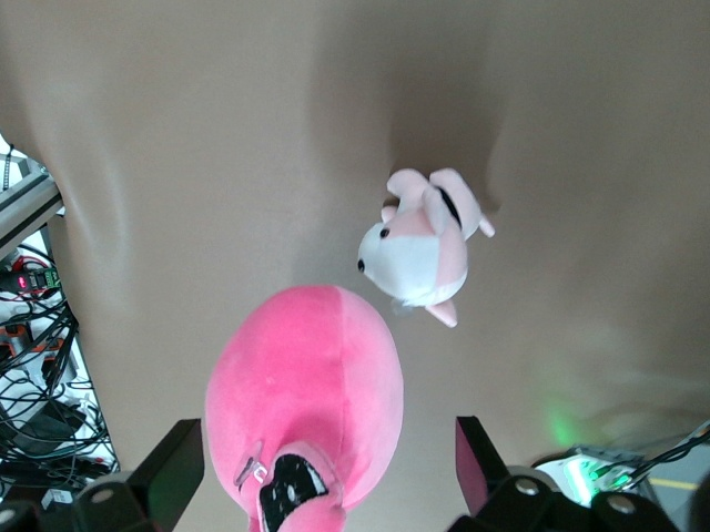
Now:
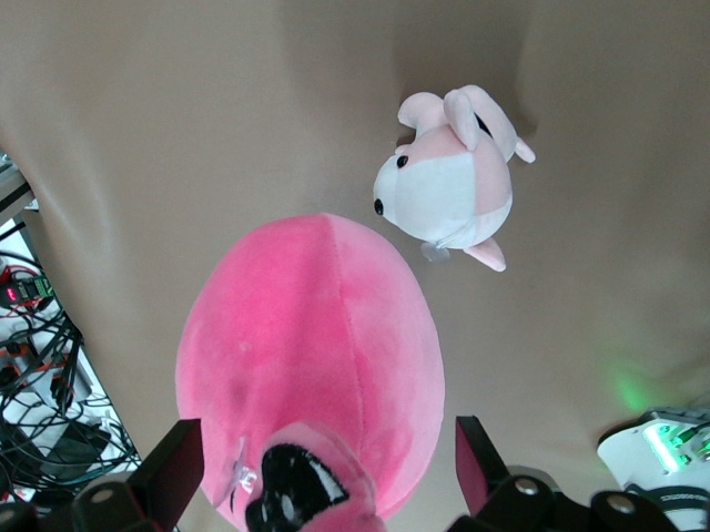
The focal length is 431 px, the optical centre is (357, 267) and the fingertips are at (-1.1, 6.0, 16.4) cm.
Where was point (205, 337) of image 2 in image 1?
[242, 367]
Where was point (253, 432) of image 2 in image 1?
[267, 439]
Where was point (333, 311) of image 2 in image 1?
[334, 367]
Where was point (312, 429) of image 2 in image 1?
[310, 447]
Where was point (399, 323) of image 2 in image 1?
[377, 380]
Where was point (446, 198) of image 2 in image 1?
[414, 270]
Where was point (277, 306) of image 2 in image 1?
[296, 356]
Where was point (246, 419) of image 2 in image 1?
[263, 430]
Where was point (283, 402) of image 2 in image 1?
[291, 424]
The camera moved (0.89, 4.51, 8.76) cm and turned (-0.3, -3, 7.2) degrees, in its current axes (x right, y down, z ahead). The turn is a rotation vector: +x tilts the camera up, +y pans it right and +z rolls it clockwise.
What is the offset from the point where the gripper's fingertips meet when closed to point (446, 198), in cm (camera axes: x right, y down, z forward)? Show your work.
In image 1: (414, 270)
Lens distortion: small
Without the rotation = (414, 270) rotated by (0.3, 3, -7.2) degrees = (437, 259)
Parallax in y = 259 - 198 = 61 px
Pixels from centre = 259 - 267 = -8 px
Depth = (focal length * move down - pixels from centre * move ahead) / parallax = (431 * 4.51 - (-8) * 8.76) / 61 = (1943.81 - (-70.08)) / 61 = 2013.89 / 61 = 33.0 cm
Right of the camera = (x - centre x) * depth / focal length = (446 - 357) * 33.0 / 431 = 6.8 cm
Down from the camera = (y - centre y) * depth / focal length = (198 - 267) * 33.0 / 431 = -5.3 cm
From the fingertips = (right, down, depth) - fingertips = (6.8, -5.3, 33.0) - (-1.1, 6.0, 16.4) = (7.9, -11.3, 16.6) cm
Between the fingers? no
